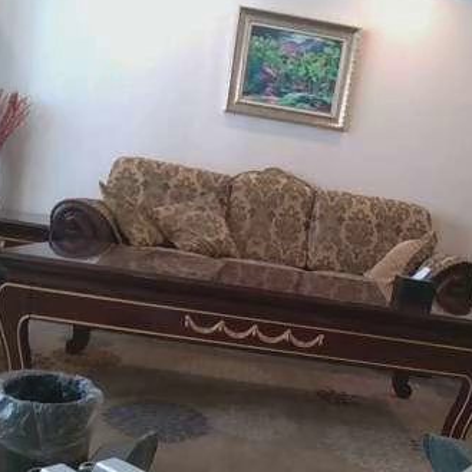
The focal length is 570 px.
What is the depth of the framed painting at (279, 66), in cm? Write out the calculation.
True size ≈ 77.5 cm
Opposite edges: (234, 59), (351, 78)
Apparent size = √((351 - 234)² + (78 - 59)²) = 119 px
Depth = focal length · true size / apparent size = 570 · 77.5 / 119 = 371.2 cm
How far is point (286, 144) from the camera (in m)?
3.75
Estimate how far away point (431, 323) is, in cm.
182.2
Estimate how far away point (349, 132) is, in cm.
374.5
